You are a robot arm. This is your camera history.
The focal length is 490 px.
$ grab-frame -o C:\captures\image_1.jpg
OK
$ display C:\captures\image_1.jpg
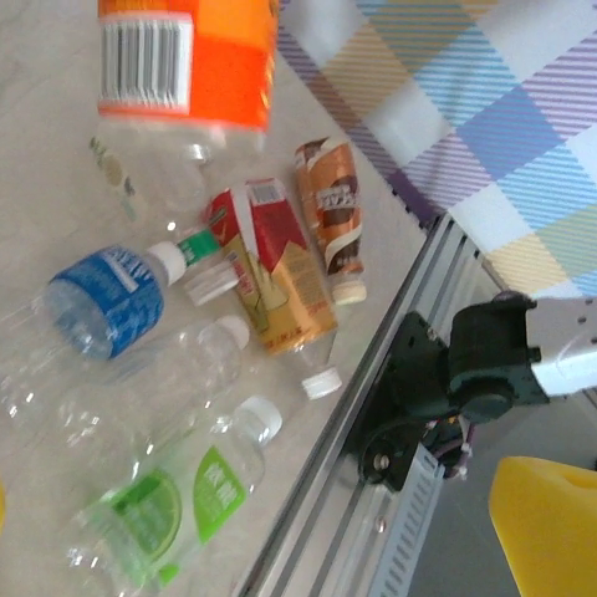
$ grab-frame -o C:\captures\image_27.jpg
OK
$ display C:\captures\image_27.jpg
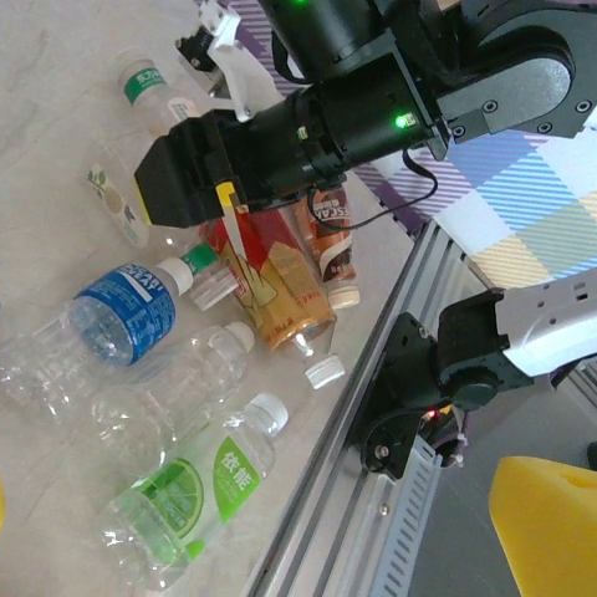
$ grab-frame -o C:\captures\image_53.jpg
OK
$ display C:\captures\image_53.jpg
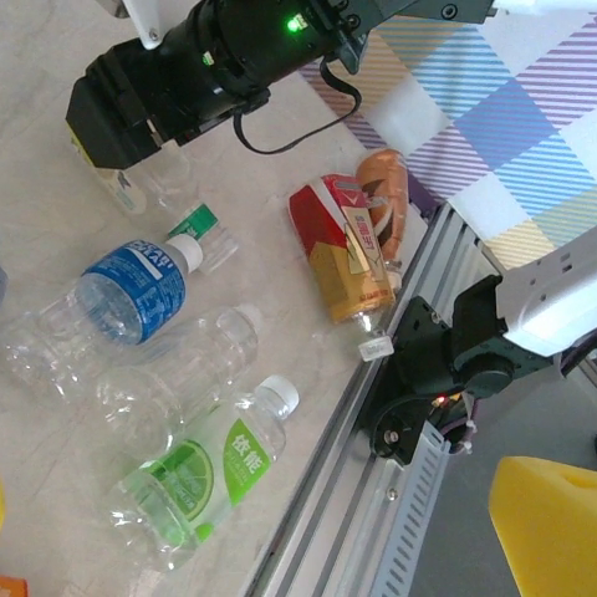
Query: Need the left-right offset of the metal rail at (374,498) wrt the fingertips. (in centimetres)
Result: 12.0 to the right
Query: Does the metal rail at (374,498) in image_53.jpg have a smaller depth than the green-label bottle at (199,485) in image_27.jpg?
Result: No
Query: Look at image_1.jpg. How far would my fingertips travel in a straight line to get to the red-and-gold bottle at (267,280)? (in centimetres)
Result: 29.5
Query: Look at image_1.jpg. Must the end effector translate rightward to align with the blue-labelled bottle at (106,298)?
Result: No
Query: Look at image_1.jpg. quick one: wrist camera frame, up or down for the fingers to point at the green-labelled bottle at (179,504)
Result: down
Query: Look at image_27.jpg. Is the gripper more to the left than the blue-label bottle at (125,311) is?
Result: No
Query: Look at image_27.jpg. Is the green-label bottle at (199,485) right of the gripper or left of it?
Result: left
